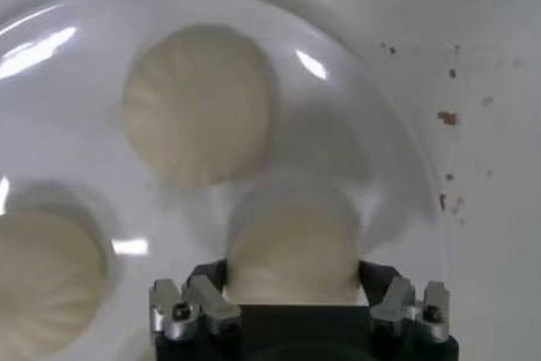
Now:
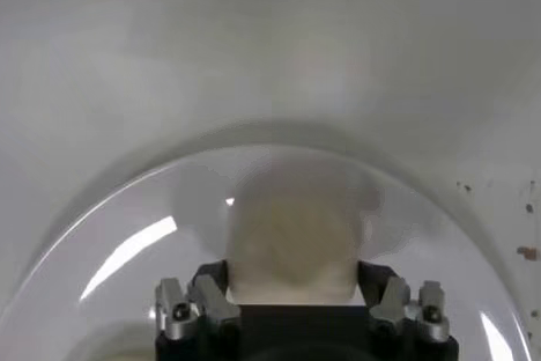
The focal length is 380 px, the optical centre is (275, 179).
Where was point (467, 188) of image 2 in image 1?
[392, 50]
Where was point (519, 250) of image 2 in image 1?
[439, 115]
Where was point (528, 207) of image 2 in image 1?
[451, 72]
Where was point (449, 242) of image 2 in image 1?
[367, 98]
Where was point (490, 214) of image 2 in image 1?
[414, 78]
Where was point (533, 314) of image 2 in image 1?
[448, 176]
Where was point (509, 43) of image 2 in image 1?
out of view
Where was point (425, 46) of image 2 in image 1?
out of view
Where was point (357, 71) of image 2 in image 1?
out of view
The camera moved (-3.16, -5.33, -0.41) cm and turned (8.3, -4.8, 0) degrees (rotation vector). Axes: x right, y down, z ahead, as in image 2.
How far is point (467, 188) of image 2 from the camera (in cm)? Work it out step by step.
Same point in image 1: (392, 50)
Lens distortion: small
With the camera's turn undone = (392, 50) rotated by (-8.3, 4.8, 0) degrees = (423, 106)
Parallax in y = 106 - 188 = -82 px
Pixels from centre = 106 - 179 = -73 px
Depth = (focal length * move down - pixels from centre * move ahead) / parallax = (380 * (-5.33) - (-73) * (-0.41)) / (-82) = (-2025.4 - 29.93) / (-82) = -2055.33 / (-82) = 25.1 cm
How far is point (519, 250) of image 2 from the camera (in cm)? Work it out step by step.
Same point in image 1: (439, 115)
Lens distortion: small
With the camera's turn undone = (439, 115) rotated by (-8.3, 4.8, 0) degrees = (476, 169)
Parallax in y = 169 - 250 = -81 px
Pixels from centre = 169 - 179 = -10 px
Depth = (focal length * move down - pixels from centre * move ahead) / parallax = (380 * (-5.33) - (-10) * (-0.41)) / (-81) = (-2025.4 - 4.1) / (-81) = -2029.5 / (-81) = 25.1 cm
